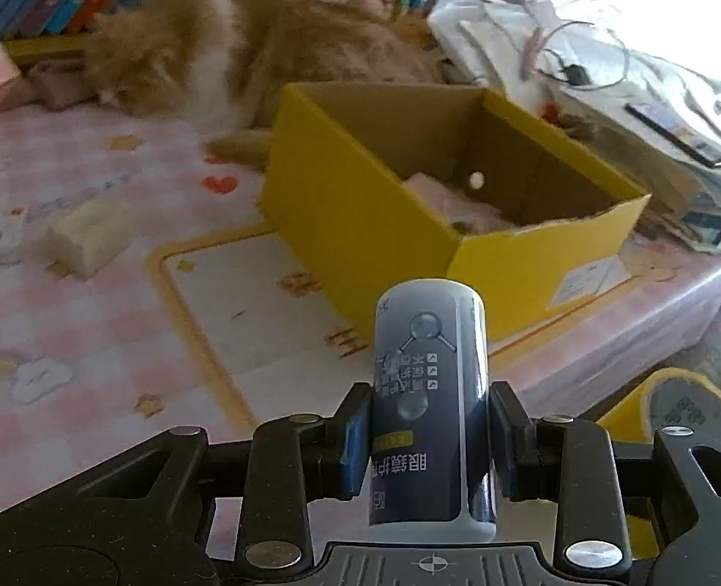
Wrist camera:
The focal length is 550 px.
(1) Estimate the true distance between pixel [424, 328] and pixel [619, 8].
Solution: Approximately 185.3cm
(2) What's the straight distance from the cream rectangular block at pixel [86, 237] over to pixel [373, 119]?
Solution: Approximately 26.3cm
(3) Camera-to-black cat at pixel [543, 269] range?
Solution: I can't answer that: there isn't a black cat in the photo.
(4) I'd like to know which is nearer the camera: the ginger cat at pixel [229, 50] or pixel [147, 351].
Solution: Pixel [147, 351]
